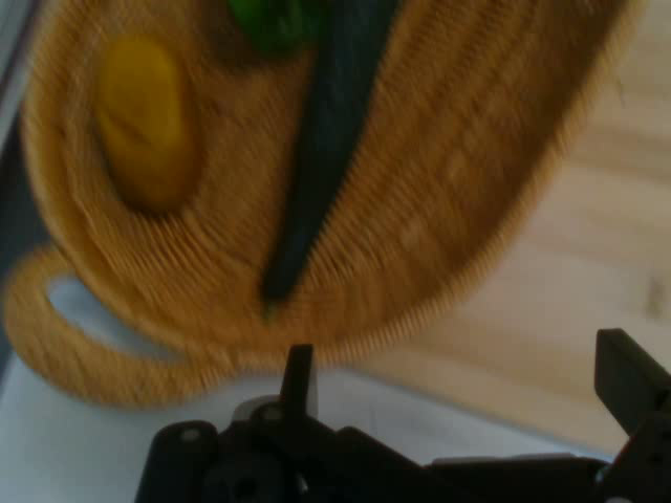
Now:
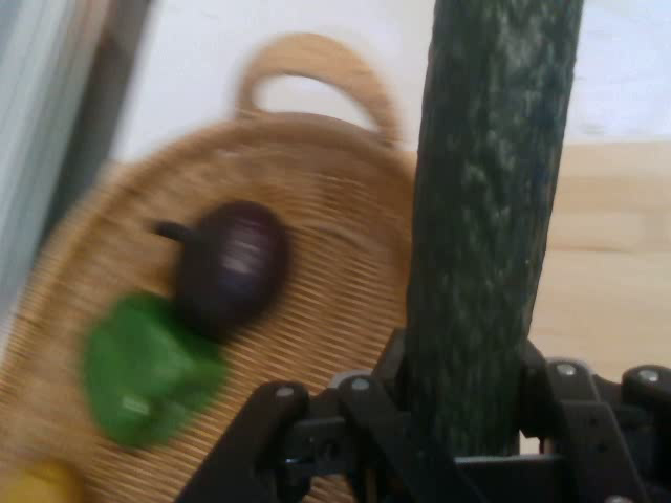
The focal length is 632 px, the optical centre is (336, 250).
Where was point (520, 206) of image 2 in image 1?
out of view
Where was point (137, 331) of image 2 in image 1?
out of view
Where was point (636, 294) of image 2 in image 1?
out of view
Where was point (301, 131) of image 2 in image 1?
out of view
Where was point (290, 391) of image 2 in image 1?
moved
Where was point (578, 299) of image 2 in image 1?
out of view
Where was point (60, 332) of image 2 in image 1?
out of view
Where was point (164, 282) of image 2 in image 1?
out of view
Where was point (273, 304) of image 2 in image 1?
out of view
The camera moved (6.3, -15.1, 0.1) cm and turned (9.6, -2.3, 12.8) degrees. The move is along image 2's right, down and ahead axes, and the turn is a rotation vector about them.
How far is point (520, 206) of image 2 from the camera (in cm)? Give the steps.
In image 1: out of view, so can't triangulate
Estimated depth ≈ 13.0 cm
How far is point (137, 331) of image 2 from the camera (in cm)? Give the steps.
In image 1: out of view, so can't triangulate
Estimated depth ≈ 35.0 cm
